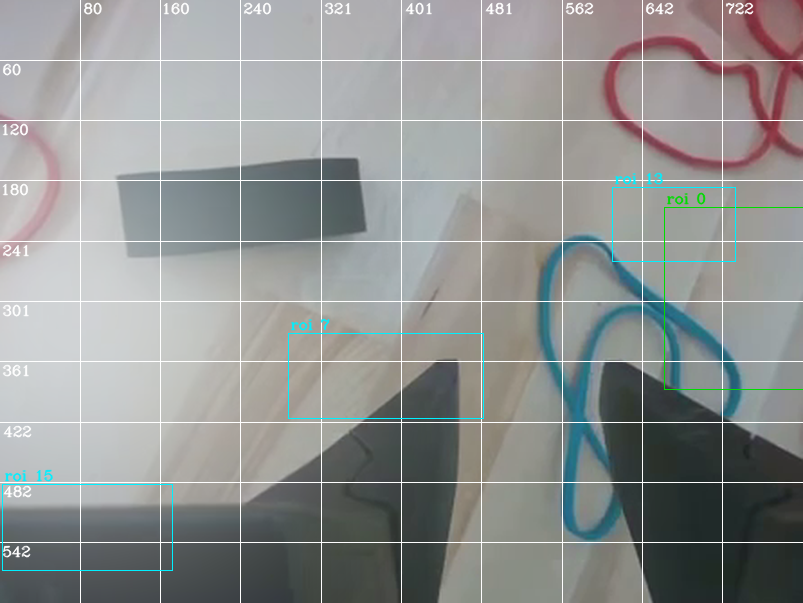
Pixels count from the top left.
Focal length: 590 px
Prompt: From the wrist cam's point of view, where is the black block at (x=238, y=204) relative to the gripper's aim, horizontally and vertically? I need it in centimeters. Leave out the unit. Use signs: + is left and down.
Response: [6.6, -2.7]

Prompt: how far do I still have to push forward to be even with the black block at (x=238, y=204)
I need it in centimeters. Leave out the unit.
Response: 3.5

